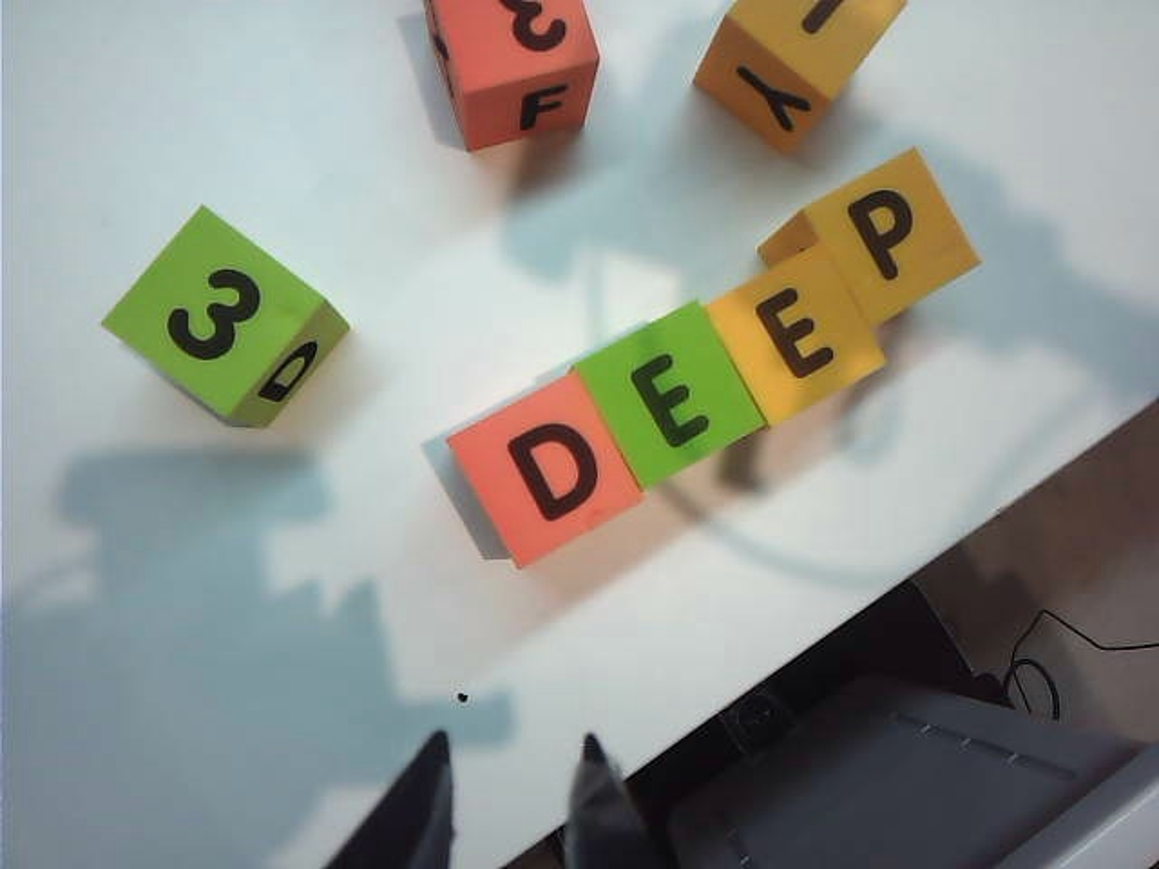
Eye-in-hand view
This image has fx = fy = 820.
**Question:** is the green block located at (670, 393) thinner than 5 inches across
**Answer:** Yes

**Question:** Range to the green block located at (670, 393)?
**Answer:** Approximately 11.2 inches

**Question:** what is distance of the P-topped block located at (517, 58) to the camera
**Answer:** Approximately 11.2 inches

